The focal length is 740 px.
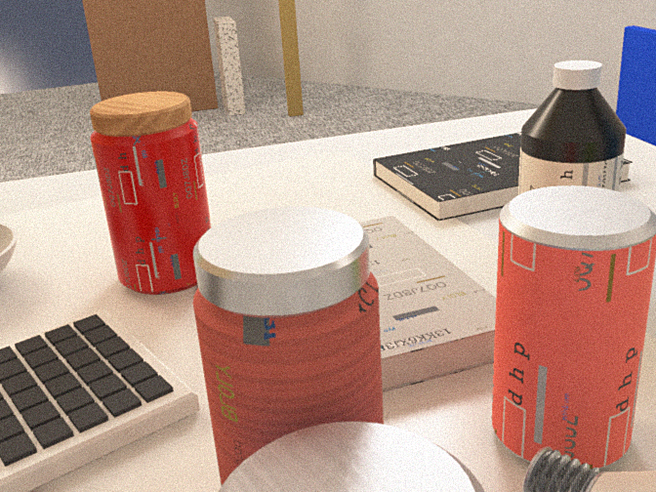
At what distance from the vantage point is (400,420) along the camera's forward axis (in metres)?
0.40

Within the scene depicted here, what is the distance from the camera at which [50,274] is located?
58.5 centimetres

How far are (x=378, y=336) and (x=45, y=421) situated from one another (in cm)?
22.1

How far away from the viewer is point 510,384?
1.144ft

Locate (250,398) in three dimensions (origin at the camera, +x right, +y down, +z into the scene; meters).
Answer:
(-0.025, 0.048, 0.234)

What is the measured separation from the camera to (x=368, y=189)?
28.17 inches

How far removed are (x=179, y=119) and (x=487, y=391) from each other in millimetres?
268

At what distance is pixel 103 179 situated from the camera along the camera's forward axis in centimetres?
51.1

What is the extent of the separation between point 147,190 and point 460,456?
271 millimetres

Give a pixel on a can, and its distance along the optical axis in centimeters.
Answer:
(571, 320), 31.6 centimeters

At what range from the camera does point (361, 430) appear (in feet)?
0.72

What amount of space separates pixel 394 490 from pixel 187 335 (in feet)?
1.02

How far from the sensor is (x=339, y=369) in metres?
0.23

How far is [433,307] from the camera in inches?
17.99

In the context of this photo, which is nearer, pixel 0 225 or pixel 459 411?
pixel 459 411

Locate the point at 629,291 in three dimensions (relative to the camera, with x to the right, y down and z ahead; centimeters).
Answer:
(12.4, 1.9, 31.2)

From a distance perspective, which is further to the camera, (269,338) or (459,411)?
(459,411)

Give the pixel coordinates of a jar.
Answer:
(286, 327)
